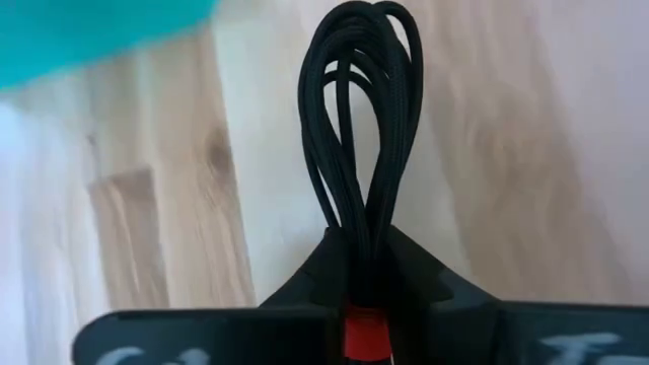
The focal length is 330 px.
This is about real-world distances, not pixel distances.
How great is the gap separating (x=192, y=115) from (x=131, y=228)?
6.2cm

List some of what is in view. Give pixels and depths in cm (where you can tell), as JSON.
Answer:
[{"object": "tray", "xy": [91, 35], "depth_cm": 16.8}, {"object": "red tie", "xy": [366, 335]}]

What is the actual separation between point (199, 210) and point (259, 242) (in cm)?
3.3

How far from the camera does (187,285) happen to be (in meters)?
0.15

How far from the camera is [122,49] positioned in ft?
0.55

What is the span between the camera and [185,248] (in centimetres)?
14.8

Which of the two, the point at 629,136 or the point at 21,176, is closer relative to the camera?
the point at 629,136

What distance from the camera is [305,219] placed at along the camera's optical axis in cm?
13.6

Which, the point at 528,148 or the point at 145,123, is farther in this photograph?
the point at 145,123

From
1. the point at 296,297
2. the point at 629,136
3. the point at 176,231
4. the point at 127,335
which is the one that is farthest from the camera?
the point at 176,231

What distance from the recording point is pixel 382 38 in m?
0.08

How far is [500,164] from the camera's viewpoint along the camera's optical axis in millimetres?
121

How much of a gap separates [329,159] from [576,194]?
9.1 cm

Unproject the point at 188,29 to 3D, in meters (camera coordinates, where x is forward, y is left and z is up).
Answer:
(0.160, 0.069, 0.077)

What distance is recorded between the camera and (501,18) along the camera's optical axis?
0.13 meters

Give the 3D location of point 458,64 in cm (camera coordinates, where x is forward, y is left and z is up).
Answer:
(12.8, -5.1, 4.8)

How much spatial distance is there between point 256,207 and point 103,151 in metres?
0.09

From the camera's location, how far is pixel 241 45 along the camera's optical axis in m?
0.15
